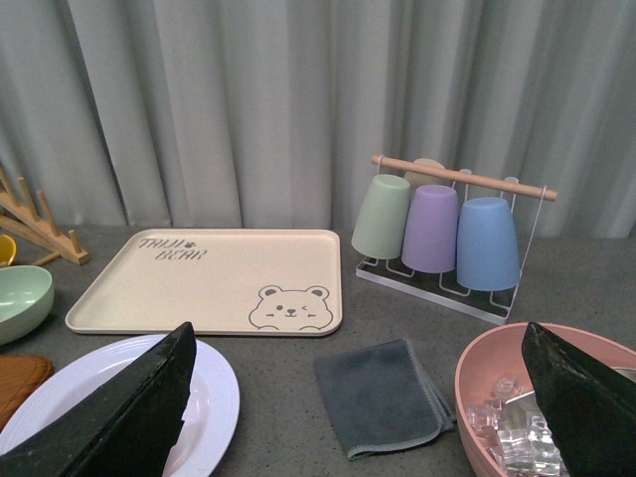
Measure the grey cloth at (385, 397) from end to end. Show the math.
Real span: about 12.2 cm
Edges: (327, 412), (434, 385)
Apparent span = sqrt((434 - 327)^2 + (412 - 385)^2) = 110 px
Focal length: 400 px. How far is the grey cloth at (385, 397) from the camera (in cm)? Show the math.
Depth = focal length * real span / apparent span = 400 * 12.2 / 110 = 44.4 cm
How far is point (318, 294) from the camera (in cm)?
59.8
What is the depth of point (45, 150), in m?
0.710
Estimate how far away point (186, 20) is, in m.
0.590
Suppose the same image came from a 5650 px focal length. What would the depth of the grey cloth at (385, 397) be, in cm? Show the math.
Depth = focal length * real span / apparent span = 5650 * 12.2 / 110 = 626.6 cm
